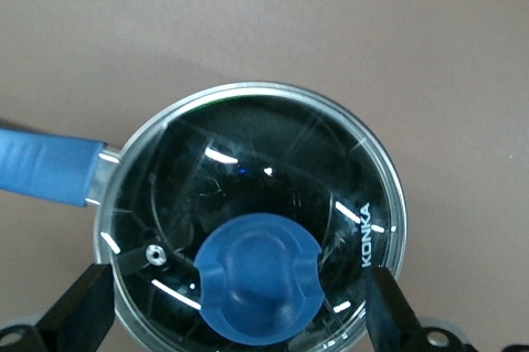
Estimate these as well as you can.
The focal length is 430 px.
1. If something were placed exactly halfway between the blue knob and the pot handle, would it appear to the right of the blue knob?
no
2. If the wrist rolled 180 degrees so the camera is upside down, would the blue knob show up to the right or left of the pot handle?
left
